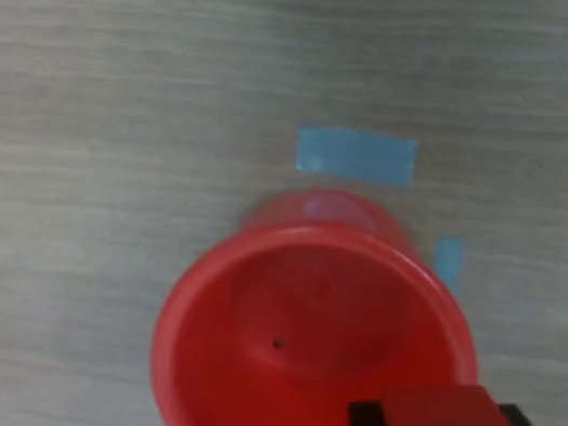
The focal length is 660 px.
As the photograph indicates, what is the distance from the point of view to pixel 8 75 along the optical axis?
9.89 inches

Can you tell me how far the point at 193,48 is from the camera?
0.792 ft

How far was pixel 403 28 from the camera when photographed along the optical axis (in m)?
0.232

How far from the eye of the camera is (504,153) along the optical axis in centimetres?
24.1

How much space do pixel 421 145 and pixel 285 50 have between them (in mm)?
60

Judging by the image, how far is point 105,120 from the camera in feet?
0.829

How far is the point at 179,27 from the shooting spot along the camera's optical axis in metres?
0.240

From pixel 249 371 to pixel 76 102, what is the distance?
12.2 centimetres

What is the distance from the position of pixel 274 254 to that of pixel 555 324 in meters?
0.113

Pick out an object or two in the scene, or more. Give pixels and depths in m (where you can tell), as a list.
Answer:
- small red cube (442, 425)
- red cup (309, 348): 0.265 m

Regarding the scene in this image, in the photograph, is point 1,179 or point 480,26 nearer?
point 480,26

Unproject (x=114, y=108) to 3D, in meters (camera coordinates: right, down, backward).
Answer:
(-0.063, -0.039, -0.251)

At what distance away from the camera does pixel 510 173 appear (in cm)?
24.3

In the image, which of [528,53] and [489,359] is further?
[489,359]

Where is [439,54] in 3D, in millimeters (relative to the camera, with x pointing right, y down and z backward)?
(55, -56, -233)

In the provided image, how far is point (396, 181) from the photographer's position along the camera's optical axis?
0.815 ft

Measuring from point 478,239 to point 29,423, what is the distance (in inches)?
8.18

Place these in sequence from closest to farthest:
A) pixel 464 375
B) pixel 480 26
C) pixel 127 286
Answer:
pixel 464 375 < pixel 480 26 < pixel 127 286
